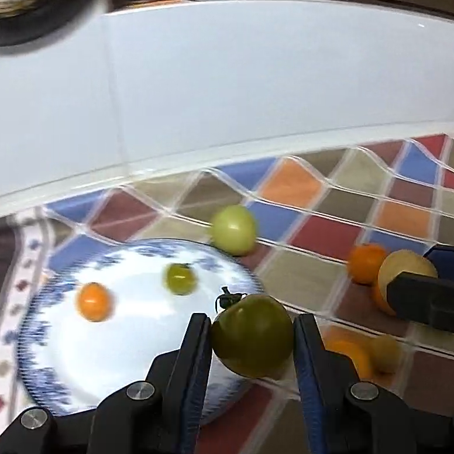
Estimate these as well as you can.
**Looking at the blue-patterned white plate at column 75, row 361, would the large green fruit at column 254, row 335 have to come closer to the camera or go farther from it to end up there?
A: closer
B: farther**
B

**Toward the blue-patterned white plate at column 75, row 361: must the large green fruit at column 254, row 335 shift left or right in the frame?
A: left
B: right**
A

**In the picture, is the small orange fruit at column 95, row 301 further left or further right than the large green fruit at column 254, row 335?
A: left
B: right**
A

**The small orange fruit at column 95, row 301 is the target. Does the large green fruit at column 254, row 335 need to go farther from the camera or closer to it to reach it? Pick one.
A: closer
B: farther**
B

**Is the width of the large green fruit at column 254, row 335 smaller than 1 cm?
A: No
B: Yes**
A

